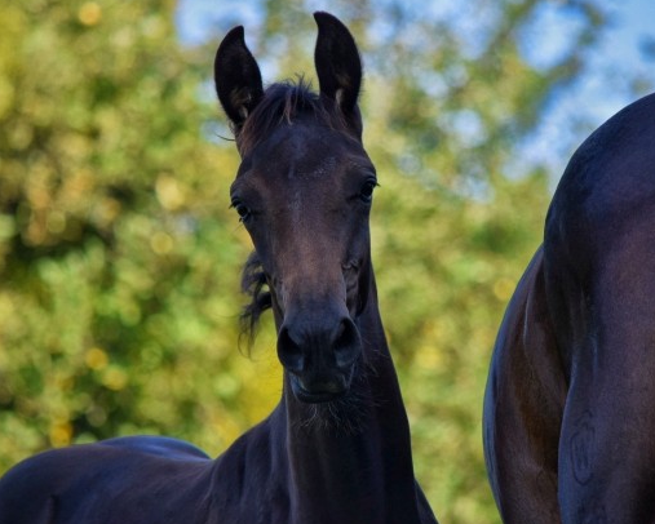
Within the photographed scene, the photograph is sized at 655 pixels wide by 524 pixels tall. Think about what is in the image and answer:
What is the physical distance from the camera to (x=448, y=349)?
3196 centimetres

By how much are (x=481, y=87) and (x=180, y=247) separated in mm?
14068

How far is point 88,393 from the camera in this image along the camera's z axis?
23.7m

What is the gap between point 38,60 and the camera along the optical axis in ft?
80.0

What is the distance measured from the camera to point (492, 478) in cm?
752

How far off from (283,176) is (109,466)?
3.65 m

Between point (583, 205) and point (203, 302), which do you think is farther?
point (203, 302)

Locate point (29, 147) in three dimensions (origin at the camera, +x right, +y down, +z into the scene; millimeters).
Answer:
(-2660, -1019, 25087)

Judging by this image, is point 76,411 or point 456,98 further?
point 456,98

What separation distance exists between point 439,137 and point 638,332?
31.6 m

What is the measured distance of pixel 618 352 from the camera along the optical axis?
18.3 feet

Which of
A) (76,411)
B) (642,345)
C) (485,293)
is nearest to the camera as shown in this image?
(642,345)

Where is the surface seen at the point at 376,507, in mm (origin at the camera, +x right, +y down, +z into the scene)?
(150, 753, 8612)

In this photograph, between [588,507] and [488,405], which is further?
[488,405]

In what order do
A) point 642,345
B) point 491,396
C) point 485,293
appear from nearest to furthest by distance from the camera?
point 642,345 < point 491,396 < point 485,293

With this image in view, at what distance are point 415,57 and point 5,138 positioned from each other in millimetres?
14234

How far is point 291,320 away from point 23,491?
476 cm

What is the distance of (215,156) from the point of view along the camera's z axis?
86.3 ft

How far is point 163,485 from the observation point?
10.5 metres

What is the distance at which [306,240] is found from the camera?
8.02 meters

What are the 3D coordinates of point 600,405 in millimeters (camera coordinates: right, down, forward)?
(545, 288, 5635)

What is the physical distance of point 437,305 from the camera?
105 feet

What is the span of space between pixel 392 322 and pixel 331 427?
22.8 meters
